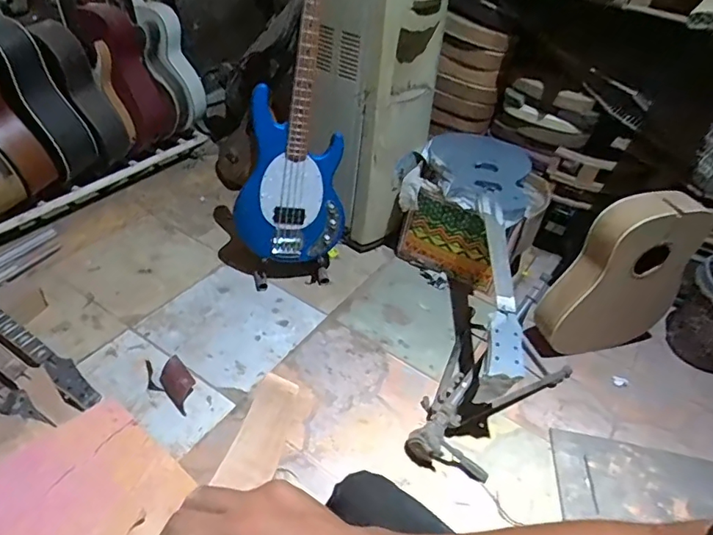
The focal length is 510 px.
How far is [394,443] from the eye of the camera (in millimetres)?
1231

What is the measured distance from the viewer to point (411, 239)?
166.5 centimetres

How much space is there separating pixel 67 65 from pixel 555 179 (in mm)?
1531

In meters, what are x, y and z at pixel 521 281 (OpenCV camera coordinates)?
(0.577, 0.050, 1.843)

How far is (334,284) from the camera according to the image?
1611 millimetres

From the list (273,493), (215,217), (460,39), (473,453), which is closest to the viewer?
(273,493)

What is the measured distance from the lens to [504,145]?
167.5cm

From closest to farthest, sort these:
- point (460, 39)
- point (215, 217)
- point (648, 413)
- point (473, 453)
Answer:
1. point (473, 453)
2. point (648, 413)
3. point (460, 39)
4. point (215, 217)

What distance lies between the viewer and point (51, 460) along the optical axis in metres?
0.684

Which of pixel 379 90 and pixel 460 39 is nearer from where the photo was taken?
pixel 379 90

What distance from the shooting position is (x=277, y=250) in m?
1.520

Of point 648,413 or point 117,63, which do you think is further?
point 117,63

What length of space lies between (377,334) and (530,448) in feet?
1.584

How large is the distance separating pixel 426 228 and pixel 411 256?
0.439 ft

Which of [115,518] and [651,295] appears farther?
[651,295]

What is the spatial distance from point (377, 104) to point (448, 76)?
0.397 meters

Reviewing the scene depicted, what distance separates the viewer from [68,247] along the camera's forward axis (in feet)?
5.098

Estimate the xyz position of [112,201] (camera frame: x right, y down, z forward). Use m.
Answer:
(-0.858, -0.231, 1.757)

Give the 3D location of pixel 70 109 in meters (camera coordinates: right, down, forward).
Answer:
(-0.883, -0.486, 1.533)

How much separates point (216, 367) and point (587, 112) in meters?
1.300

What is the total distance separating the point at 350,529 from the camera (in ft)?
1.105

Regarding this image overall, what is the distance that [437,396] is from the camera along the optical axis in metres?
1.292

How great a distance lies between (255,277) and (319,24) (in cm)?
73.0
